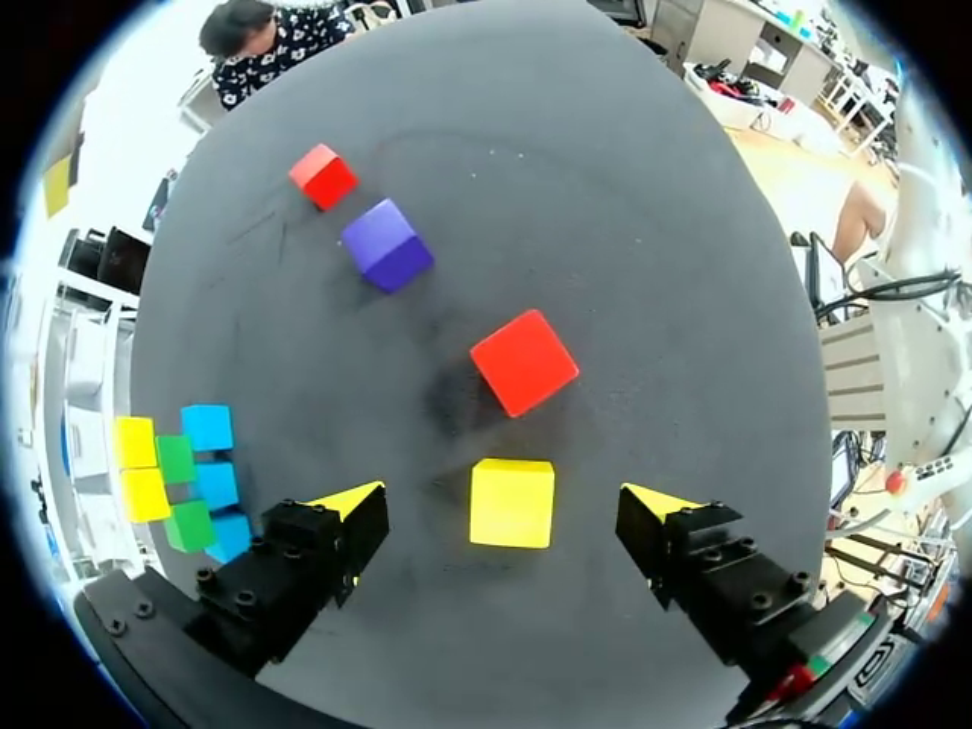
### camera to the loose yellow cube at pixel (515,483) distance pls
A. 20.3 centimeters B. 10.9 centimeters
B

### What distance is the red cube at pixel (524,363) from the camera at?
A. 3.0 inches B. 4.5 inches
B

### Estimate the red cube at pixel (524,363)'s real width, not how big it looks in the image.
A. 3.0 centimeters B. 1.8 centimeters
A

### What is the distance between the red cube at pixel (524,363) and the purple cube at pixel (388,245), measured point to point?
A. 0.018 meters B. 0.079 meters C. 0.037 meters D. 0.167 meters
B

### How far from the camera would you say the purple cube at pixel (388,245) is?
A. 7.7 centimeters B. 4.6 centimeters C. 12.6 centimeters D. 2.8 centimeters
C

